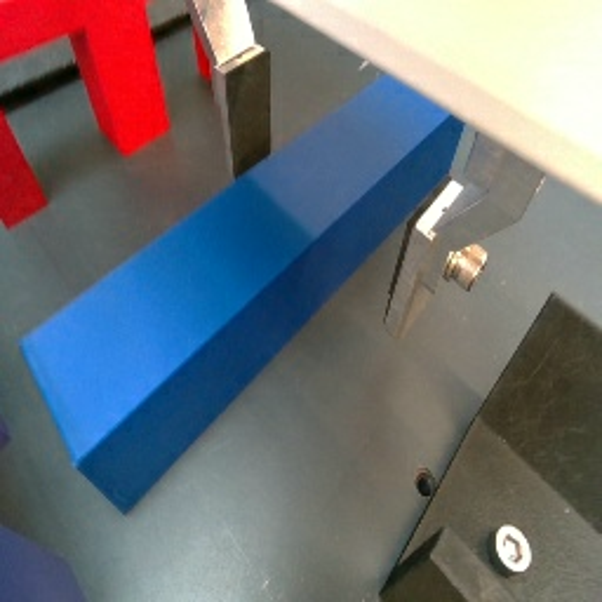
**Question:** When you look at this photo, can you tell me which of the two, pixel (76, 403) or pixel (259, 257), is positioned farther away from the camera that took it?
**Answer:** pixel (259, 257)

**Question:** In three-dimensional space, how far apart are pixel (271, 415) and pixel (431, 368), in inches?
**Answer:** 2.6 inches

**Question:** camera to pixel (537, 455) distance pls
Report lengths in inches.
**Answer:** 4.8 inches

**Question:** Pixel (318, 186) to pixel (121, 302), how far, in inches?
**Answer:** 3.0 inches

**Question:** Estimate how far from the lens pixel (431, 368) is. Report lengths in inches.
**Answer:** 5.8 inches

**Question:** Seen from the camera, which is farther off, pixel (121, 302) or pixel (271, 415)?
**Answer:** pixel (271, 415)

